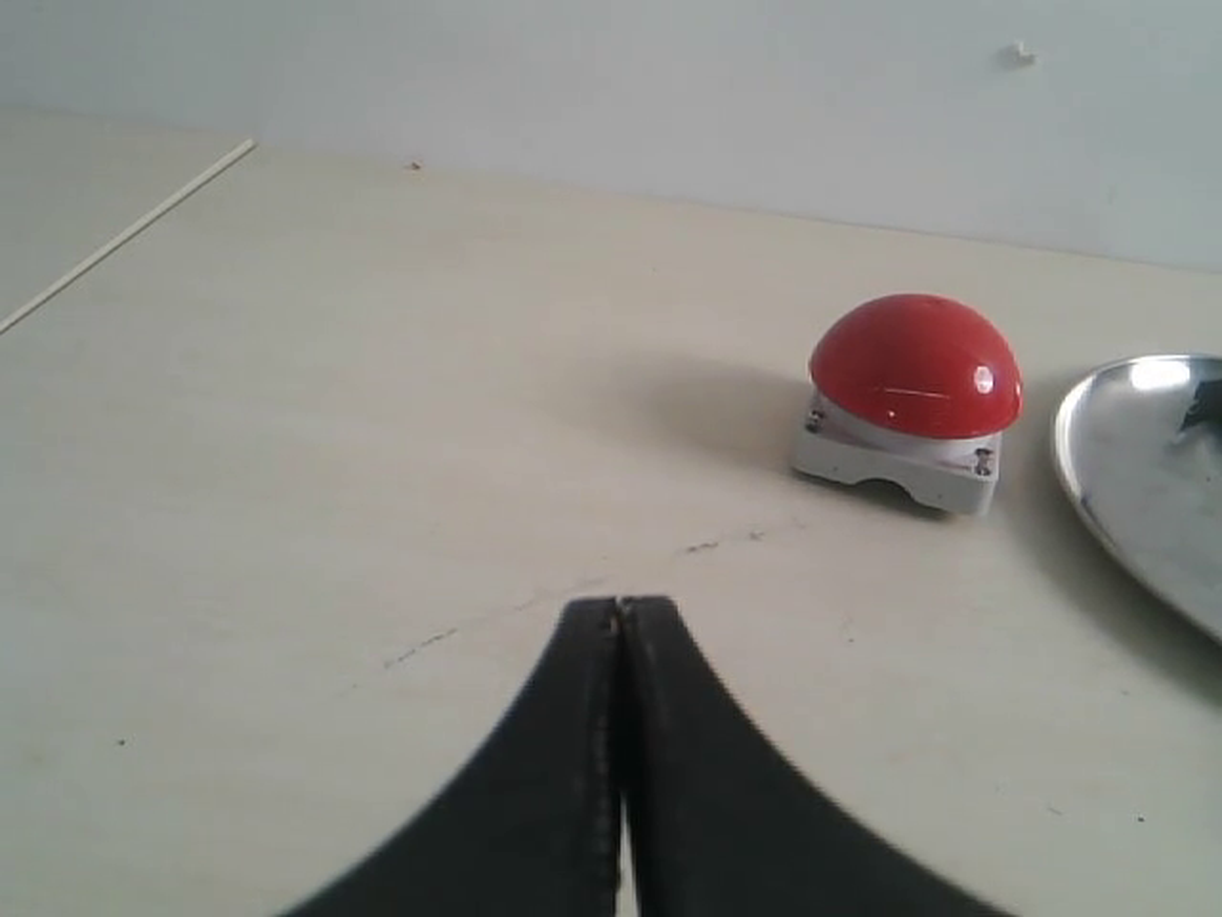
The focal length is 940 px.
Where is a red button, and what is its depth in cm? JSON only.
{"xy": [915, 369], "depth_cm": 39.8}
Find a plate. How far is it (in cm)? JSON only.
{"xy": [1137, 480], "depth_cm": 44.2}
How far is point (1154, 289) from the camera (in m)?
0.621
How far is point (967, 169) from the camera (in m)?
0.639
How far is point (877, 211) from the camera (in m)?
0.666
